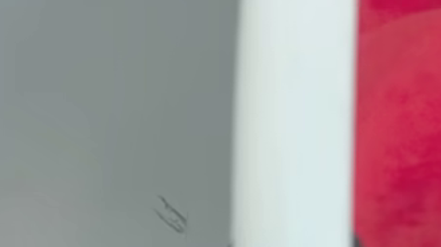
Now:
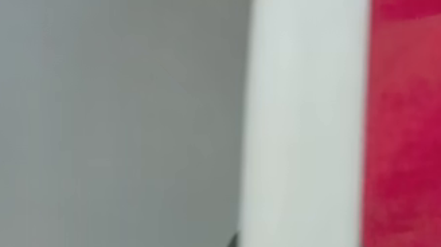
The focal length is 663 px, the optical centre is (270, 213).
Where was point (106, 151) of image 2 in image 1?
out of view
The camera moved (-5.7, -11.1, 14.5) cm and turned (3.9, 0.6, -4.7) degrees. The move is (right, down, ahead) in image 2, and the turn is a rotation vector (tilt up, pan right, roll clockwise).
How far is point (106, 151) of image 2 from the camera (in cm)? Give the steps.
Match in image 1: out of view, so can't triangulate
Estimated depth: about 21.5 cm
